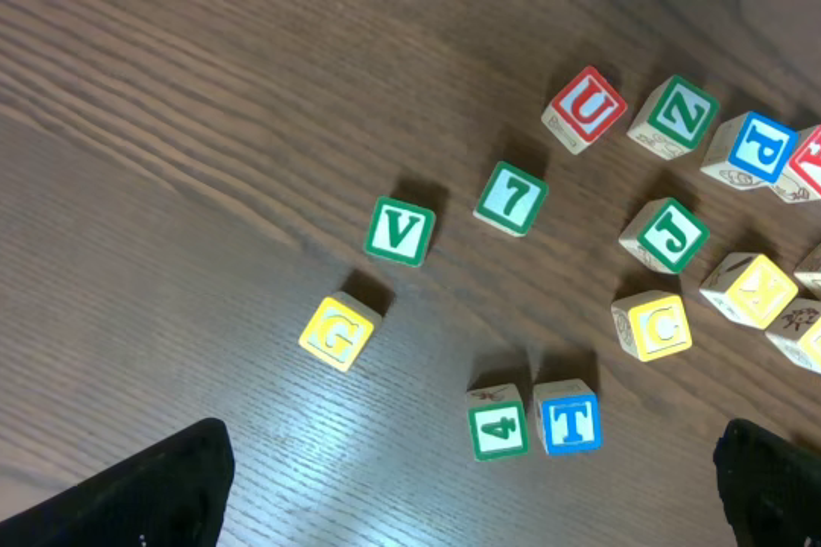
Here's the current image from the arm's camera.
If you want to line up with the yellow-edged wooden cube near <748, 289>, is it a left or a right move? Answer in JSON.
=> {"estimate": "right"}
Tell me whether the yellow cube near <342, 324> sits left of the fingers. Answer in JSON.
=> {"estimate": true}
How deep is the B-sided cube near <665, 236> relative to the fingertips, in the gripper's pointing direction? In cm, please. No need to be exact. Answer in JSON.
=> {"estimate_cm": 17}
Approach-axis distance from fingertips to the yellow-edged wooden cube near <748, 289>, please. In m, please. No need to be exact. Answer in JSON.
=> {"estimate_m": 0.16}
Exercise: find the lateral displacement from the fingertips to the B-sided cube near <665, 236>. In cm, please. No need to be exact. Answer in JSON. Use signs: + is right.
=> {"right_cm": 10}
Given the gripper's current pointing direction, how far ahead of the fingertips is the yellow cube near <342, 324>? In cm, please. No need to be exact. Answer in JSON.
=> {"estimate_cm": 15}
